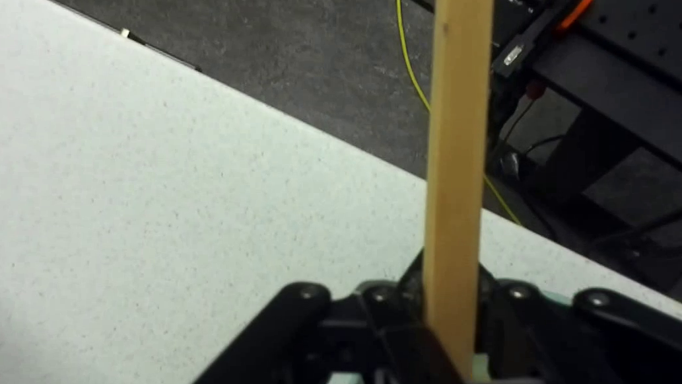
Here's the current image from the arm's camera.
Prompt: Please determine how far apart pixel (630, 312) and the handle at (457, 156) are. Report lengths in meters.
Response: 0.057 meters.

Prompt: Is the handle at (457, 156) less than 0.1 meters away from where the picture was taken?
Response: No.

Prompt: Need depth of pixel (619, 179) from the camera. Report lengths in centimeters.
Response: 111.0 centimeters.

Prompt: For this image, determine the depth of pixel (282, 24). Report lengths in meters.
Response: 1.374 meters.

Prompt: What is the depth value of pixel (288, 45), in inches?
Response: 53.6 inches.

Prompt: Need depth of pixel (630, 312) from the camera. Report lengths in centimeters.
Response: 11.7 centimeters.

